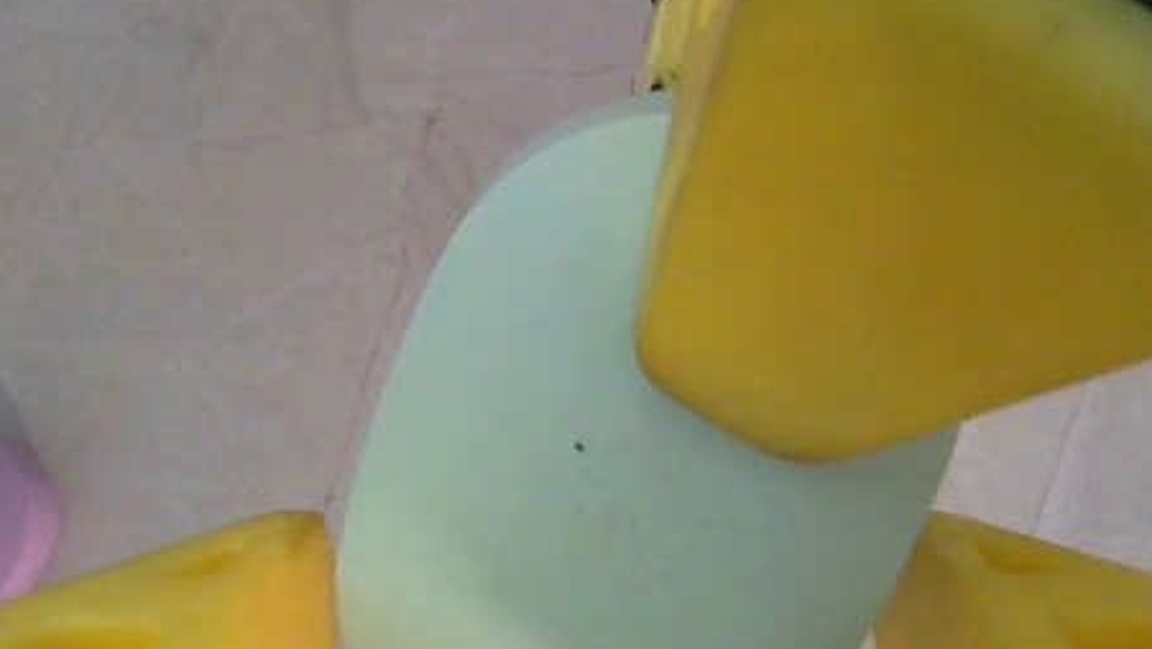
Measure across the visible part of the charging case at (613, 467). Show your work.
True size ≈ 3.9 cm
Opposite edges: (396, 358), (885, 603)
Size in pixels = √((885 - 396)² + (603 - 358)²) = 547 px
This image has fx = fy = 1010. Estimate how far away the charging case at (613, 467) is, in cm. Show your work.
Depth = focal length · true size / size in pixels = 1010 · 3.9 / 547 = 7.2 cm
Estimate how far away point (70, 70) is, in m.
0.25
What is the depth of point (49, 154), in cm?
24.4
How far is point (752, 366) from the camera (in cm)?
6.5
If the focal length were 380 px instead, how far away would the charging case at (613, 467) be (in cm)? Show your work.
Depth = focal length · true size / size in pixels = 380 · 3.9 / 547 = 2.7 cm
